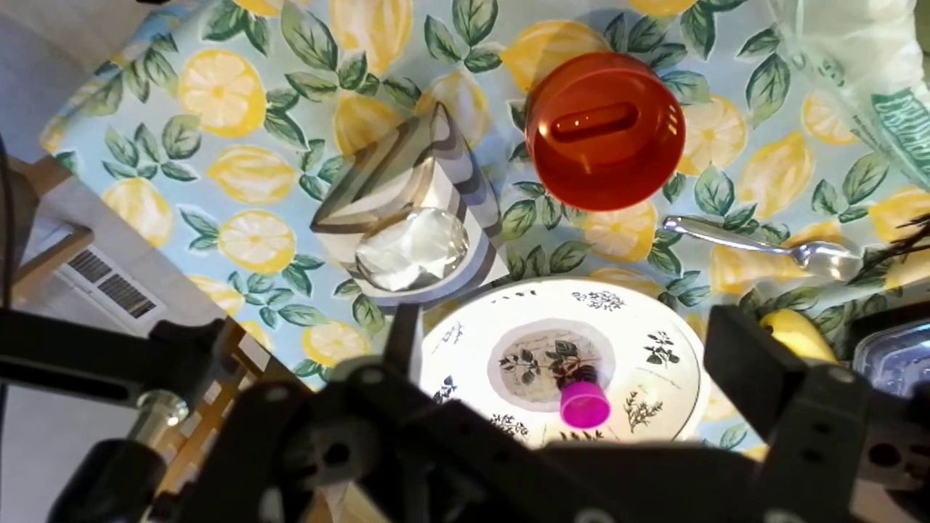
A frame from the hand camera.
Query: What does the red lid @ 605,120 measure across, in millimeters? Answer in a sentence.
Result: The width across the red lid @ 605,120 works out to 123 mm.
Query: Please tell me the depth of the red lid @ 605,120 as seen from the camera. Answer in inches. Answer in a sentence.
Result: From where the picture was taken, the red lid @ 605,120 is about 18.2 in away.
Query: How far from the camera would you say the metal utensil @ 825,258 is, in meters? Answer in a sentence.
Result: The range from the camera to the metal utensil @ 825,258 is 0.539 m.
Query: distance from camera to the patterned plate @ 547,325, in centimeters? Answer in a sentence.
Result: Relative to the camera, the patterned plate @ 547,325 sits at a depth of 59.5 cm.
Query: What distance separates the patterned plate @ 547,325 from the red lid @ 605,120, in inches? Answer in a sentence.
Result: Going straight from the patterned plate @ 547,325 to the red lid @ 605,120 covers 9.3 in.
